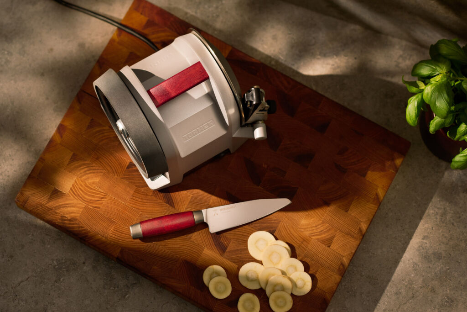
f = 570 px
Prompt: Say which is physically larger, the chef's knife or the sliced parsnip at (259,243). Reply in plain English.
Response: Judging true size, the larger of the sliced parsnip at (259,243) and the chef's knife is the chef's knife.

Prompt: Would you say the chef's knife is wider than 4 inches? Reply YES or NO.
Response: NO

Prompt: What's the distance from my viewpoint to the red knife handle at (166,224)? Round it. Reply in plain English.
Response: Seen from the camera, the red knife handle at (166,224) lies at a depth of 34 inches.

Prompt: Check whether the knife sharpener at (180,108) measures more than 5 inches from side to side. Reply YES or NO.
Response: YES

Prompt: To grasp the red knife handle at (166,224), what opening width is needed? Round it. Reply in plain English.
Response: The red knife handle at (166,224) has a width of 1 inch.

